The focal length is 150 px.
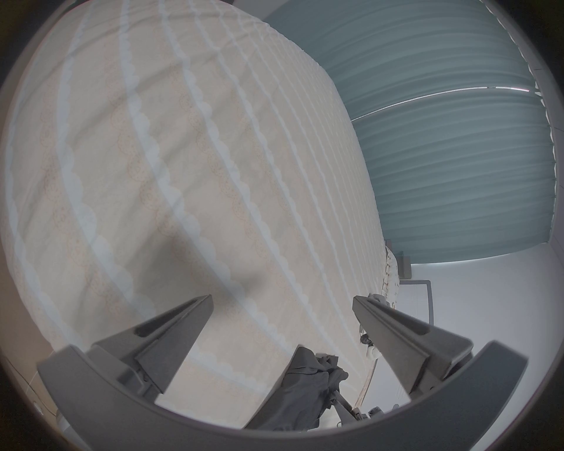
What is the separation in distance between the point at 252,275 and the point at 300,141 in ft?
0.917

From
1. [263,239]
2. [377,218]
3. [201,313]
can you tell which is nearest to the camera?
[201,313]

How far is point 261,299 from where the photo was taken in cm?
18.2

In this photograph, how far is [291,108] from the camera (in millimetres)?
294

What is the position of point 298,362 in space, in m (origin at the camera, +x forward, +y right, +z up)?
(0.200, 0.029, -0.227)

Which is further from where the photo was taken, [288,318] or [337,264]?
[337,264]

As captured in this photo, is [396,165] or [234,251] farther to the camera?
[396,165]

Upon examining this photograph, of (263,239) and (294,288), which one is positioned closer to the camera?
(263,239)

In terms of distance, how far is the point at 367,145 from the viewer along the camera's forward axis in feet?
3.983

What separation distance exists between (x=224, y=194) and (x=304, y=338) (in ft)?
0.898

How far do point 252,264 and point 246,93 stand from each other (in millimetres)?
264

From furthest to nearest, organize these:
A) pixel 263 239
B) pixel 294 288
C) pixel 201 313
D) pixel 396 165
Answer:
pixel 396 165
pixel 294 288
pixel 263 239
pixel 201 313

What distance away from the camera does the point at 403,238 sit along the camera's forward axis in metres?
1.419

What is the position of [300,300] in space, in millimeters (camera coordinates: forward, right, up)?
(241, 33, -126)

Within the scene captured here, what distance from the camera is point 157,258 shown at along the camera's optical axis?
0.348ft

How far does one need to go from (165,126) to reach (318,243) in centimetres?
30.0

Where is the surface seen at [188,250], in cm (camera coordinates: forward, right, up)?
(12.8, -8.6, -2.3)

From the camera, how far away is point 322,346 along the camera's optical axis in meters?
0.281

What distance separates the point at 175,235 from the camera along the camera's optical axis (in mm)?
120

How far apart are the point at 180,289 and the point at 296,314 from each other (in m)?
0.185

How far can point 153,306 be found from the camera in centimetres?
9.5

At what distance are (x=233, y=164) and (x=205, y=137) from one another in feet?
0.149

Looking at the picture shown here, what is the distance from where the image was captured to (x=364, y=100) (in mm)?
1006
